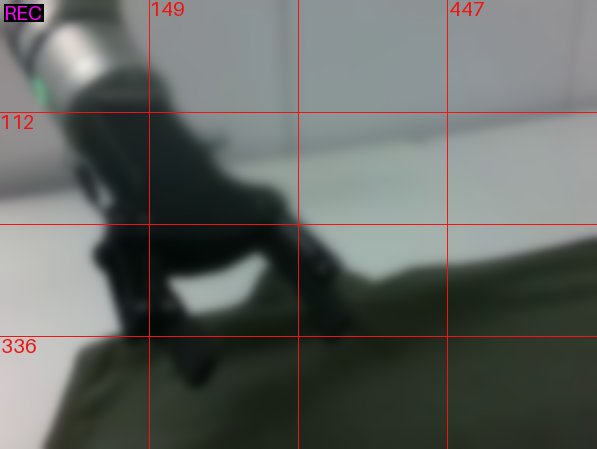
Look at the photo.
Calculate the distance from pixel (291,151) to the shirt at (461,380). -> About 0.492 m, straight-line.
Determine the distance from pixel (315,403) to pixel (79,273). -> It comes to 0.271 m.
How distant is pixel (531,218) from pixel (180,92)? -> The distance is about 0.404 m.
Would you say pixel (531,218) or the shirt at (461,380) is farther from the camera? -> It's pixel (531,218).
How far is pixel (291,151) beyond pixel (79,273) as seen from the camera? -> About 0.271 m.
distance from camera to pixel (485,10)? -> I'd say 0.844 m.
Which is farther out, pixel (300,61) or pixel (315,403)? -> Pixel (300,61) is the more distant one.
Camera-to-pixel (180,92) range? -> I'd say 0.781 m.
